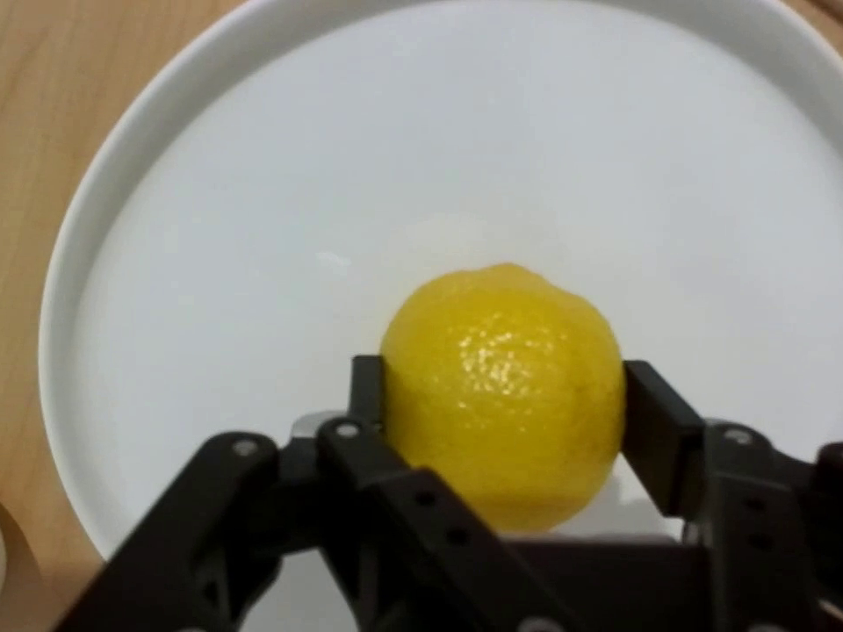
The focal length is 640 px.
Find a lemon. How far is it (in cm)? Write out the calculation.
Location: (500, 349)
Opposite edges: (401, 306), (610, 468)
Apparent size = sqrt((610 - 401)^2 + (468 - 306)^2) = 264 px
Real size ≈ 6.3 cm
Depth = focal length * real size / apparent size = 640 * 6.3 / 264 = 15.3 cm
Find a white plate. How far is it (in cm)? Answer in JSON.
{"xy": [637, 146], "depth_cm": 17.7}
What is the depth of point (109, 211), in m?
0.167
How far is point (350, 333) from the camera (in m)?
0.195
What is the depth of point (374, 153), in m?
0.174
